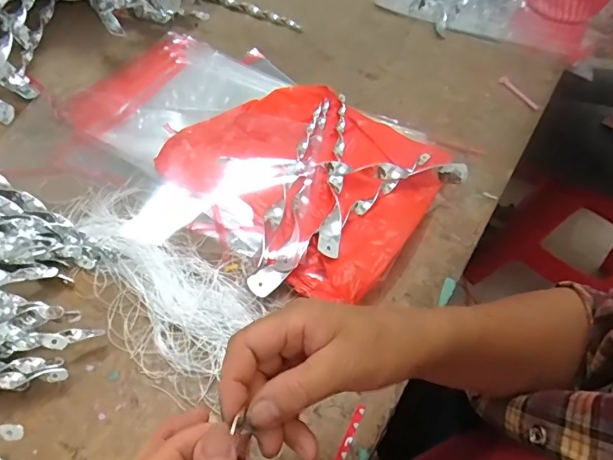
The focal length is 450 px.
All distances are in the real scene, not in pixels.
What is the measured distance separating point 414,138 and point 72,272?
447 millimetres

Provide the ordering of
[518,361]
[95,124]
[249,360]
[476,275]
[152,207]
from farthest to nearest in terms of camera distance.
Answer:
[476,275] > [95,124] > [152,207] > [518,361] > [249,360]

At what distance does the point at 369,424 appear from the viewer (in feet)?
1.223

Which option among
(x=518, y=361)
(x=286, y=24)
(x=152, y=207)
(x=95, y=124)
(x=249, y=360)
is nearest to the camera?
(x=249, y=360)

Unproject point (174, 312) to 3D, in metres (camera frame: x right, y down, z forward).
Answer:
(-0.120, 0.075, 0.401)

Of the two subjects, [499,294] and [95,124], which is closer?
[95,124]

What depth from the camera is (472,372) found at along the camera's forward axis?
1.042 feet

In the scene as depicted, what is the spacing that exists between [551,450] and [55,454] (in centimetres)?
34.1

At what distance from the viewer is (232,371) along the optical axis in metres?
0.240

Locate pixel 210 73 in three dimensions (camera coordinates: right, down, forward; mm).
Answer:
(-145, -236, 666)

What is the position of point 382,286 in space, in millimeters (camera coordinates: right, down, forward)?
(76, 57, 458)

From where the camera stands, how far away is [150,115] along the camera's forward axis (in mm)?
565

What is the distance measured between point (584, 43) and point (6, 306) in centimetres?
109.4

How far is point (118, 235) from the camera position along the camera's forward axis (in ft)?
1.477

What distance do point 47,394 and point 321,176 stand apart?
34.3cm

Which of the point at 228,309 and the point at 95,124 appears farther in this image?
the point at 95,124

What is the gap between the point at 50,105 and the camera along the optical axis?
1.859 feet

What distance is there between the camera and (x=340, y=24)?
0.849m

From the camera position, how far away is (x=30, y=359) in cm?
34.5

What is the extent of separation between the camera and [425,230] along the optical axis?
0.520 m

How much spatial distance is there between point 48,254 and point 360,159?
1.223 ft

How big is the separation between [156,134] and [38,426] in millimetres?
344

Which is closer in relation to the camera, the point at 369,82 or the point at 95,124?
the point at 95,124
